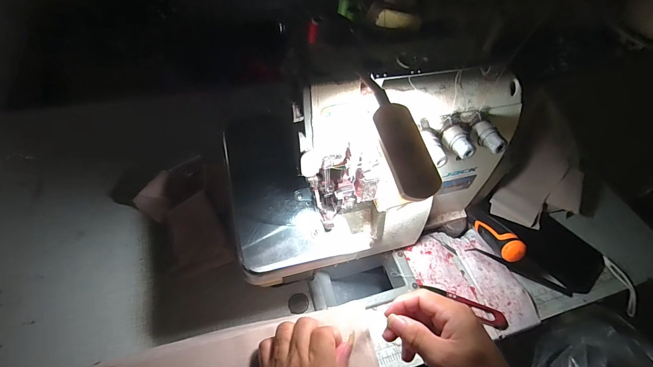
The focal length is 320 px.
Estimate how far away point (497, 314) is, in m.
0.389
